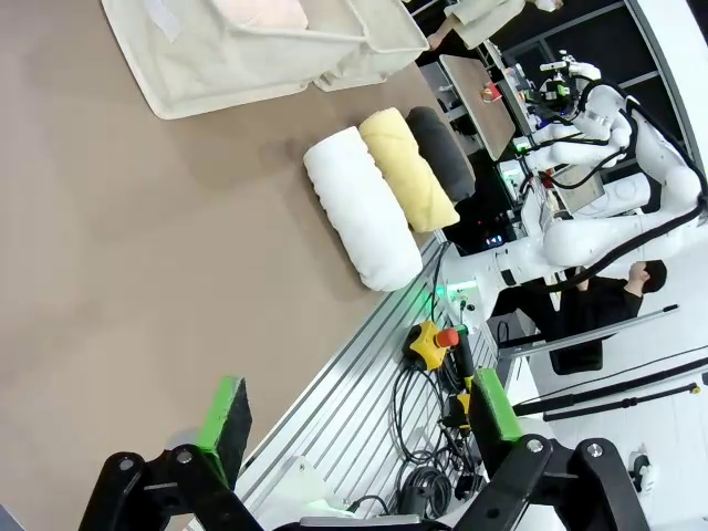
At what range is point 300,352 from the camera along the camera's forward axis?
41.6cm

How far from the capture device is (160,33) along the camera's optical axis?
303 mm

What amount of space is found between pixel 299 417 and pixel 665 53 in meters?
4.261

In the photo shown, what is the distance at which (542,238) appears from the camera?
35.79 inches

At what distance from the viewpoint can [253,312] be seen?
38.5cm

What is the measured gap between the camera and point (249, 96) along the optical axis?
1.488ft

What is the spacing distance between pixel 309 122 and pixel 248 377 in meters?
0.369

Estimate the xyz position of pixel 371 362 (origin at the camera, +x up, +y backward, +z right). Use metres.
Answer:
(-0.167, -0.729, 0.032)

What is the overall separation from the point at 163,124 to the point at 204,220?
0.365 ft

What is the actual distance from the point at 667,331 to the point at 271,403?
3.177 meters

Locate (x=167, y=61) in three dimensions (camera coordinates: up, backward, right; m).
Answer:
(0.201, -0.318, -0.177)

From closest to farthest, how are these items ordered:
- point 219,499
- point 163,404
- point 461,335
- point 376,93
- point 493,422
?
1. point 219,499
2. point 493,422
3. point 163,404
4. point 376,93
5. point 461,335

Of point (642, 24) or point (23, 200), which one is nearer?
point (23, 200)

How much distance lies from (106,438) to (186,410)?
0.244ft

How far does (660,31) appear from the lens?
2442 millimetres

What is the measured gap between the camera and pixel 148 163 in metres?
0.334

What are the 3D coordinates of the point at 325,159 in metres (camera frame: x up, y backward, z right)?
(0.136, -0.475, -0.034)

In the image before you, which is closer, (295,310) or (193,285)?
(193,285)

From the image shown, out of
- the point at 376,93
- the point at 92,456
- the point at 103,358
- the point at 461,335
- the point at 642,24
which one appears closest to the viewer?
the point at 92,456

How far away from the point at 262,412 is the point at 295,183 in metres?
0.277

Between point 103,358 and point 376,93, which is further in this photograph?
point 376,93

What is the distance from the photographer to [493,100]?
2235 millimetres

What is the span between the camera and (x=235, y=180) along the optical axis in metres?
0.413
